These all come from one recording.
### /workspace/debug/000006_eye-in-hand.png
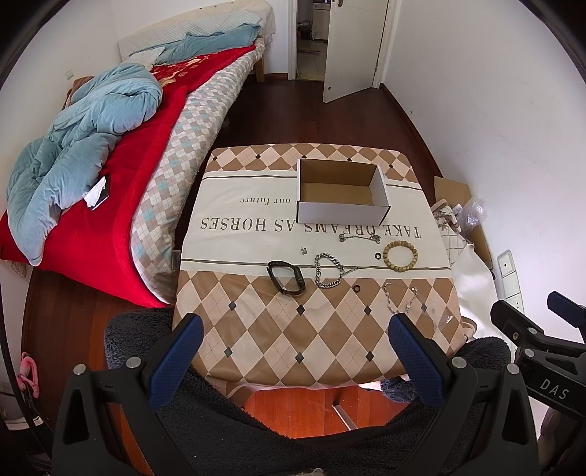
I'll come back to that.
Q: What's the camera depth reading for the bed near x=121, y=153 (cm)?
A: 51.9
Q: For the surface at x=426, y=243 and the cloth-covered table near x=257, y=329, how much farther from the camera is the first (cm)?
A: 8.3
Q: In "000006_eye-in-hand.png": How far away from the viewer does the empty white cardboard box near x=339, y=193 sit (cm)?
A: 49.5
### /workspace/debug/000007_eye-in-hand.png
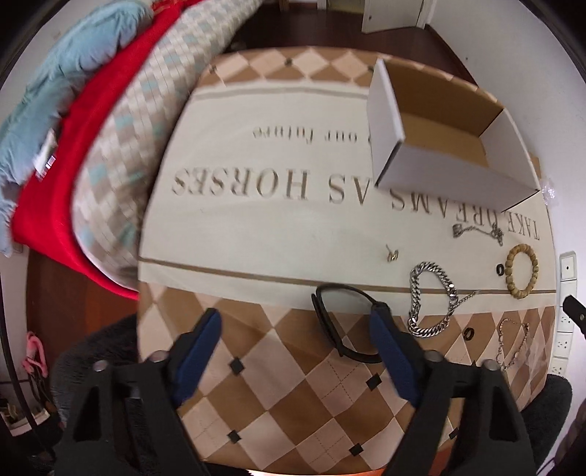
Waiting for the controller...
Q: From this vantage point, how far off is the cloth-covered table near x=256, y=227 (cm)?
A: 19.6
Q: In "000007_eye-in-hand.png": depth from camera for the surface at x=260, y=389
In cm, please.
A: 16.6
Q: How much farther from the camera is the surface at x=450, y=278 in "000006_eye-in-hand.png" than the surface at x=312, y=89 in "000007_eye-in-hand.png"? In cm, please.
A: 17.5
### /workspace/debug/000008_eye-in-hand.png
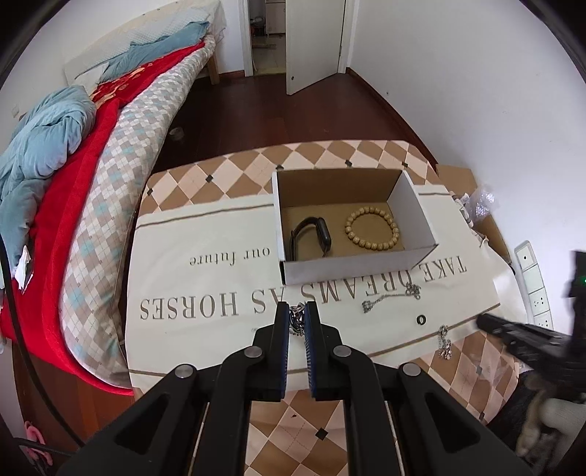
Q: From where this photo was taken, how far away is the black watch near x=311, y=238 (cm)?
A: 30.0
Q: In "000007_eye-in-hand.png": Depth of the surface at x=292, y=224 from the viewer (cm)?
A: 19.5
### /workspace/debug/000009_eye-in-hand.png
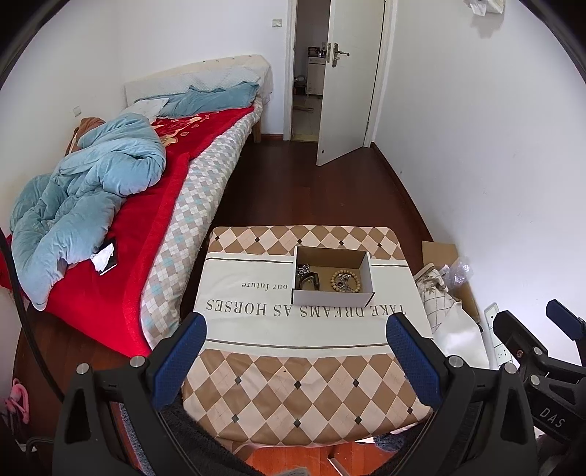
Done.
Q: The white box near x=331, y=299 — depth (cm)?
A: 48.0
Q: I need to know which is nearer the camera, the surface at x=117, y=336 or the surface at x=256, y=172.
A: surface at x=117, y=336
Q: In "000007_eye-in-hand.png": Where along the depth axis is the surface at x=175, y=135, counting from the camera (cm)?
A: 22.7
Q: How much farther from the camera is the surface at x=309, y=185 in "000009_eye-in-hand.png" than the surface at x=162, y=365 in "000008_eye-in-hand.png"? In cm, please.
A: 140.6
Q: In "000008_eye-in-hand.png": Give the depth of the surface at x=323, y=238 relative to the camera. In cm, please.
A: 26.5
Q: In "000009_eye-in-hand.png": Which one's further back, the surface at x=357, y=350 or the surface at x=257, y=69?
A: surface at x=257, y=69
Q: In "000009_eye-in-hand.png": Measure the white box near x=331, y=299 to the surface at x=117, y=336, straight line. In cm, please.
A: 60.2
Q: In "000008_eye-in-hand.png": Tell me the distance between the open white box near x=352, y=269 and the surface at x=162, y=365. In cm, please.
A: 26.0
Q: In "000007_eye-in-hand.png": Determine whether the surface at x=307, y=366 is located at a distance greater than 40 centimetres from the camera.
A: no
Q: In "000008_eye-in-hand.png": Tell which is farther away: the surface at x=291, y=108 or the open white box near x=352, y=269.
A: surface at x=291, y=108
